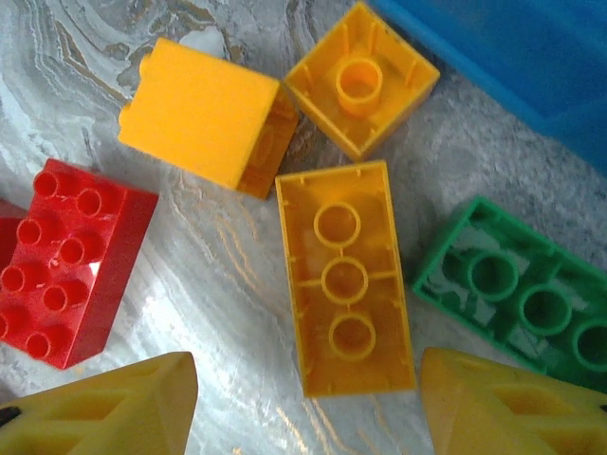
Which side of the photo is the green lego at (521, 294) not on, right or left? left
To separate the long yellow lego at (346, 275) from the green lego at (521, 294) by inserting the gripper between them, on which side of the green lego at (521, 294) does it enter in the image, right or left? left
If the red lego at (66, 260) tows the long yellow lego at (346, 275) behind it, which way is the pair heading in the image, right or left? left
